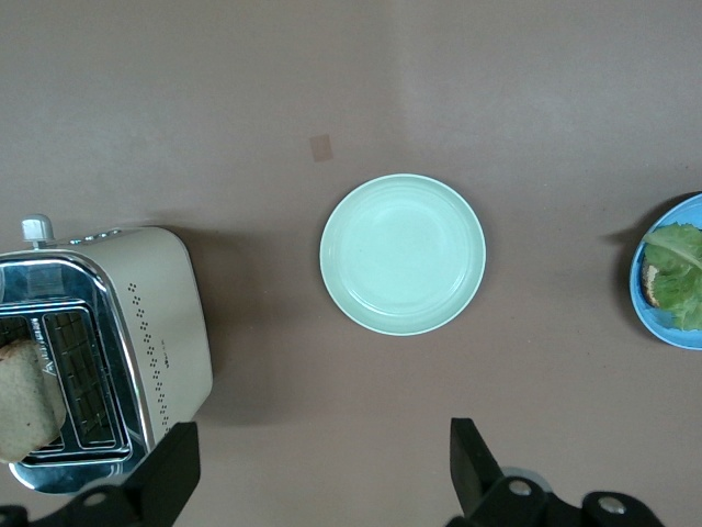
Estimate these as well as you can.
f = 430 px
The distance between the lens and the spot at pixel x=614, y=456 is 590 mm.
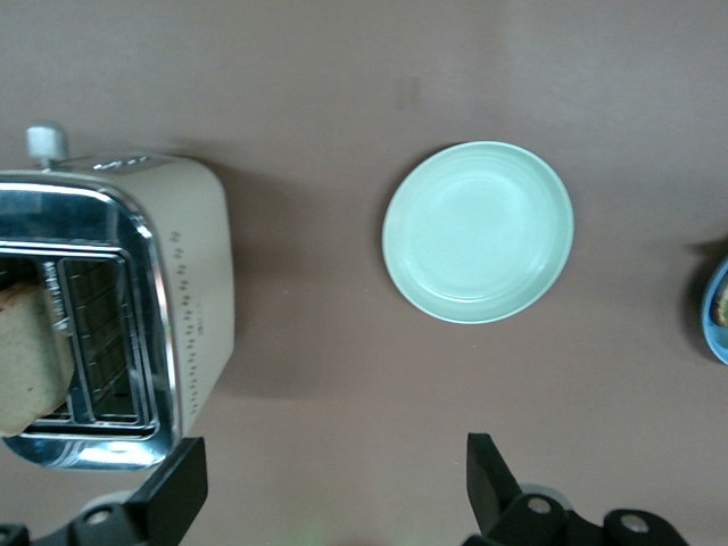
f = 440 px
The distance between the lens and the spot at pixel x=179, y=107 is 438 mm.
